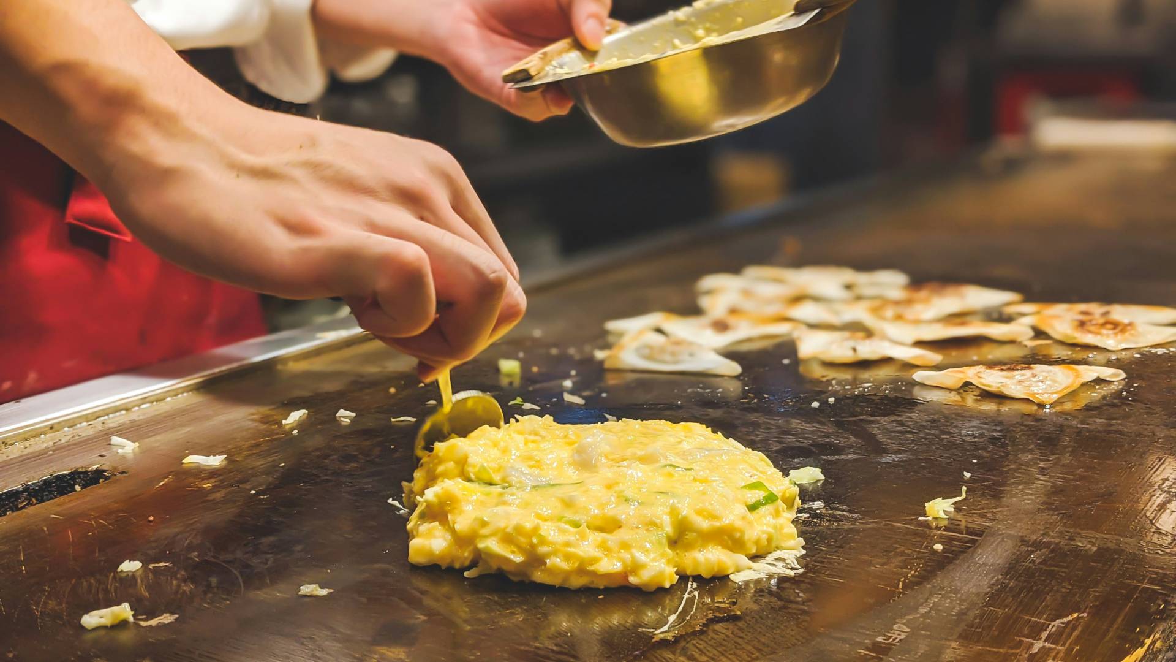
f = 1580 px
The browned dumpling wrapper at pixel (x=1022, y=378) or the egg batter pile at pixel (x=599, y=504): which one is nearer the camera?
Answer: the egg batter pile
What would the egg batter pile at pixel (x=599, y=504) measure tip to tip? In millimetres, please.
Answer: roughly 136mm
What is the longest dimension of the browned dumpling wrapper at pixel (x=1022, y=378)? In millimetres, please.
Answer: roughly 91mm
